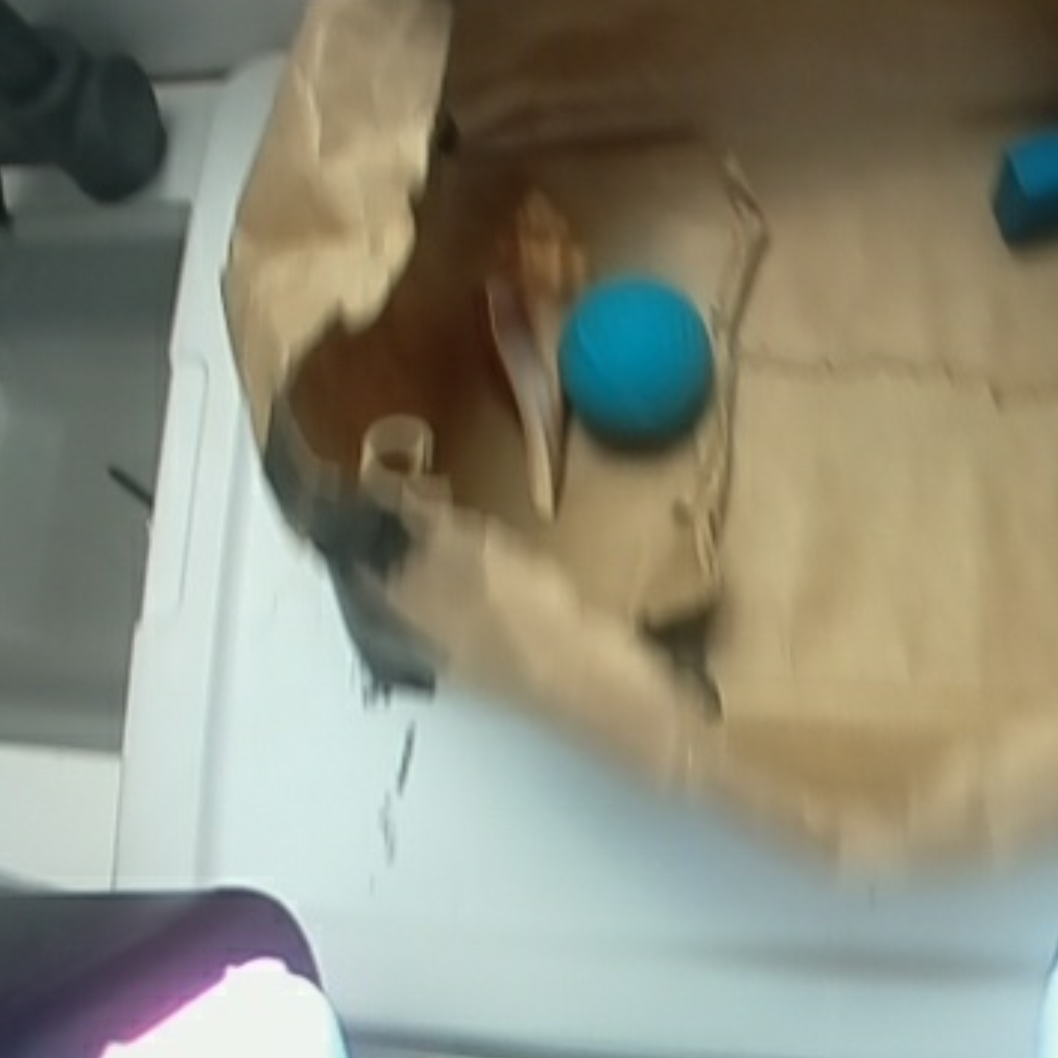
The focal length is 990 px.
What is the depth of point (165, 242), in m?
0.319
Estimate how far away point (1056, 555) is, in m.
0.259
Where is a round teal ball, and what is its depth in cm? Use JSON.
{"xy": [633, 353], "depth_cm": 24.8}
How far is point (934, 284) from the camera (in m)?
0.271
